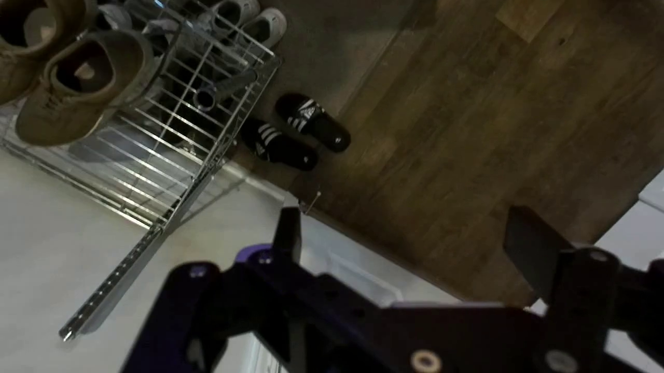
<question>I want to know how far the dark brown wood-grained floor @ (466, 145) is from the camera. I need it in m.</question>
<answer>around 1.39 m</answer>
<question>Tell me if the point at (625, 192) is nearer to the camera than 1 m. Write 1 for yes and 0 for no.</question>
<answer>0</answer>
<question>Order the point at (299, 135) and the point at (113, 186) by distance to the camera: which is closest?</question>
<answer>the point at (113, 186)</answer>
<question>What distance separates the point at (542, 189) from the camera? I need it in m.</question>
<answer>around 1.47 m</answer>
<question>Say which is nearer to the lens: the point at (232, 315) or the point at (381, 24).</question>
<answer>the point at (232, 315)</answer>
